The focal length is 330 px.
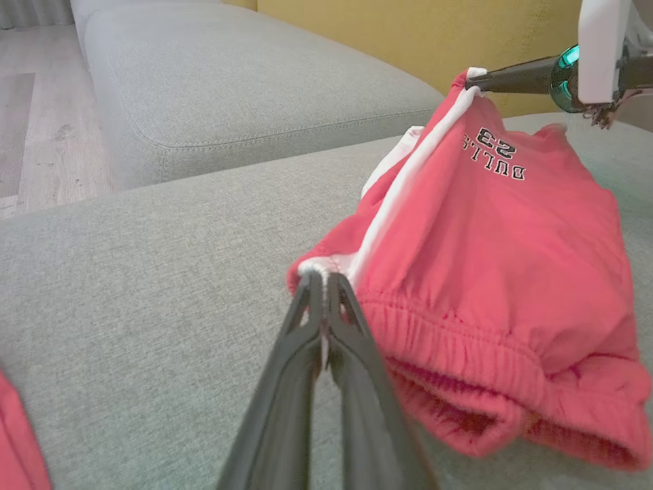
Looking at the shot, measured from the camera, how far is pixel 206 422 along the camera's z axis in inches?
4.77

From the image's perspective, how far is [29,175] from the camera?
90.6 centimetres

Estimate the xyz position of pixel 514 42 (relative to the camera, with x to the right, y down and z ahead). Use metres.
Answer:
(0.316, -0.341, 0.561)

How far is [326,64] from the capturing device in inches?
23.49

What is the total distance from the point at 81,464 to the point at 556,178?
1.073 feet

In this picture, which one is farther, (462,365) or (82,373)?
(82,373)

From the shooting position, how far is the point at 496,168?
253mm

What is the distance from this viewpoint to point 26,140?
3.460ft

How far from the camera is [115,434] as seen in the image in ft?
0.380

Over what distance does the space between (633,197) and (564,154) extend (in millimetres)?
77

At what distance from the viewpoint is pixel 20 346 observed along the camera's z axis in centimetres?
14.0

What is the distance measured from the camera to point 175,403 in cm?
12.6

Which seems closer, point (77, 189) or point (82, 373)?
point (82, 373)

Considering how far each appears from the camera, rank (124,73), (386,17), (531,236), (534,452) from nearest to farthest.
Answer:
(534,452), (531,236), (124,73), (386,17)

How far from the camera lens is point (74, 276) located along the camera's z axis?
17.4cm

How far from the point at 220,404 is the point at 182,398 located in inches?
0.60

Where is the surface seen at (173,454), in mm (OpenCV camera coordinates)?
(-54, 74, 112)

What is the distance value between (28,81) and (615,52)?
2.098 metres

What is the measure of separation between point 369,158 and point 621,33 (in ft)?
0.598

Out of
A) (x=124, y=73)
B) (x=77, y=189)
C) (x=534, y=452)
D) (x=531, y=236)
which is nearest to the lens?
(x=534, y=452)

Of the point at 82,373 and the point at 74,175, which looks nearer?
the point at 82,373

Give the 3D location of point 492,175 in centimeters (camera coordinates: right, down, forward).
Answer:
(12.1, -5.1, 24.4)

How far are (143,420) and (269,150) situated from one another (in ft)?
1.247
